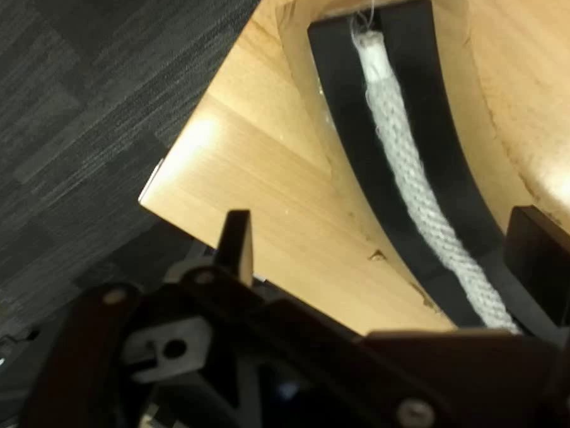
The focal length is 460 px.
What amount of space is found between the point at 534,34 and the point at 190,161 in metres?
0.265

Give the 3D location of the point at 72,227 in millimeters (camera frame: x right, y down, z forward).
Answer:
(-683, 44, 1534)

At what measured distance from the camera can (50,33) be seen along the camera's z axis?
1.251 m

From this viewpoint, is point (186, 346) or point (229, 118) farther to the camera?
point (229, 118)

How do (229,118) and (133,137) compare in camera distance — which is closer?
(229,118)

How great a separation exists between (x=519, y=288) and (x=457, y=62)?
185 millimetres

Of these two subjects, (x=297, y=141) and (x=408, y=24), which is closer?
(x=408, y=24)

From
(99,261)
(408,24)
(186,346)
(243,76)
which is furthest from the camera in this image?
(99,261)

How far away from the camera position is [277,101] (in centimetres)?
32.8

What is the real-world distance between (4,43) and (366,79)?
1.350 meters

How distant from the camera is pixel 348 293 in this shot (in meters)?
0.398

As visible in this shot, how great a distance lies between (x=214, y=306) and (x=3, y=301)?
1.977 meters

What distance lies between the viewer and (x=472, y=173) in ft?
1.066

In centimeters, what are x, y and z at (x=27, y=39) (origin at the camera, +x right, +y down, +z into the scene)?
(-68.3, -46.5, 127.4)

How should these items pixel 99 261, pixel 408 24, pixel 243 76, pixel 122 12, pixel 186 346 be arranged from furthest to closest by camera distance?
pixel 99 261 → pixel 122 12 → pixel 243 76 → pixel 408 24 → pixel 186 346

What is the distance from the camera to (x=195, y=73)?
1199 mm

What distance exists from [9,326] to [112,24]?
1265 mm

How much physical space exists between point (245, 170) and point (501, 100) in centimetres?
20.2

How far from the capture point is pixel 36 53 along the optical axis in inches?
50.65

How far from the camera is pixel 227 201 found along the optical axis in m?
0.362

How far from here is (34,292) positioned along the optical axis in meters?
1.718

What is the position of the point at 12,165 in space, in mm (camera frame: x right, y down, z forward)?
(-833, -148, 1473)

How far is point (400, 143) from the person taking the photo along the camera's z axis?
0.949ft
